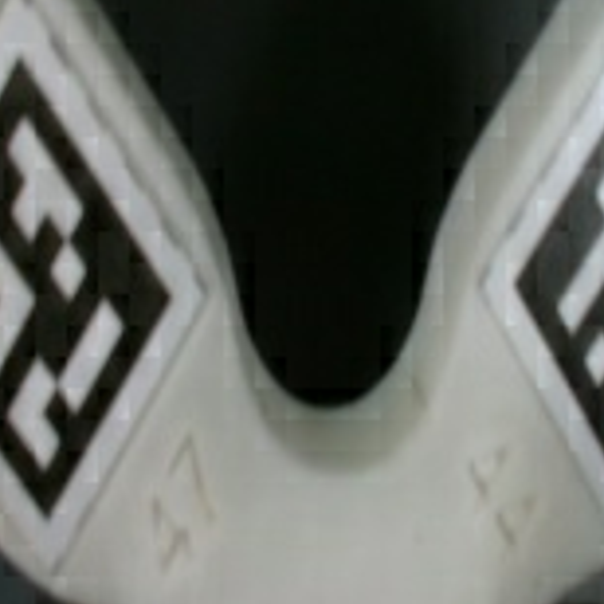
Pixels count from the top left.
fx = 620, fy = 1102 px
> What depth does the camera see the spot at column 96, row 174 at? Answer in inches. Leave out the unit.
2.4
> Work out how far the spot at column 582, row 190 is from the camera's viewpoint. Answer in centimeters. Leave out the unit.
6.4
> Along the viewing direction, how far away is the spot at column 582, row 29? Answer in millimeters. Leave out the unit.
64
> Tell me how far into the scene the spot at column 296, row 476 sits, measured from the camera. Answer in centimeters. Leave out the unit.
6.7
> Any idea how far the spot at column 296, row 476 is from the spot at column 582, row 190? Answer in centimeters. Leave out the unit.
3.4
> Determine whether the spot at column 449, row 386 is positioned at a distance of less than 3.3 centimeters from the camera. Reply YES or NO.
NO
